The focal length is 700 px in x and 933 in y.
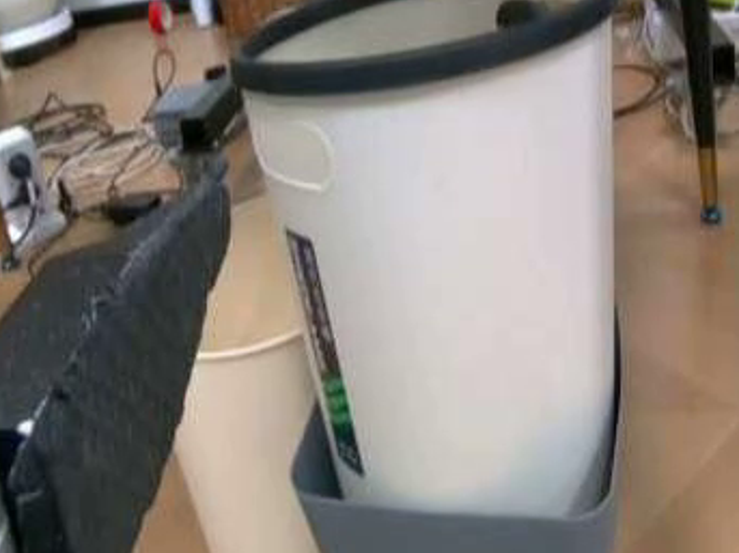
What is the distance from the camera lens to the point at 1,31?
255.5 centimetres

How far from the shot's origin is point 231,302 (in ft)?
2.411

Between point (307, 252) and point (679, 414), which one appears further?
point (679, 414)

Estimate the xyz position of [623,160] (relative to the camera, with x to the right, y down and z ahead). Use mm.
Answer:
(463, -158, 1211)

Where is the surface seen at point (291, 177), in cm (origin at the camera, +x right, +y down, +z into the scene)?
(-3.9, -4.0, 36.7)

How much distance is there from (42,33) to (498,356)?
2688 mm

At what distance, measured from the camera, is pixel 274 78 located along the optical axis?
13.34 inches

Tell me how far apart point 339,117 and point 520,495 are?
19.4cm

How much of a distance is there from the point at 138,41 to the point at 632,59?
1.828 m

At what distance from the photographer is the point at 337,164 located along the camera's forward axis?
34.0cm

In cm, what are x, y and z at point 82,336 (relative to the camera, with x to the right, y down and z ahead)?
(-3.2, 0.5, 8.4)

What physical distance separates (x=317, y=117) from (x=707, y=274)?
0.765 meters

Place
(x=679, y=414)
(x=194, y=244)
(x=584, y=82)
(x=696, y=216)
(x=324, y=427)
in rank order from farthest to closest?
(x=696, y=216) → (x=679, y=414) → (x=324, y=427) → (x=584, y=82) → (x=194, y=244)

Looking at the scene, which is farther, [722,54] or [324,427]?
[722,54]

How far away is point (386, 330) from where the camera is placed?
1.215ft

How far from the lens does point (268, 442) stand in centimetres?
56.4

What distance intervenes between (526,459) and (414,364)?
0.078m

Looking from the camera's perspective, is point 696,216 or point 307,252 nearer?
point 307,252

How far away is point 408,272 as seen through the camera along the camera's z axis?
13.78 inches

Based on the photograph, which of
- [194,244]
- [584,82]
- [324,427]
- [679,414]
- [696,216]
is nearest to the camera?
[194,244]

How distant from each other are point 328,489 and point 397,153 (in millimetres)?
225

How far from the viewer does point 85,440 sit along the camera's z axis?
0.083 meters

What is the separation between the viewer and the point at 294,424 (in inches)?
21.94
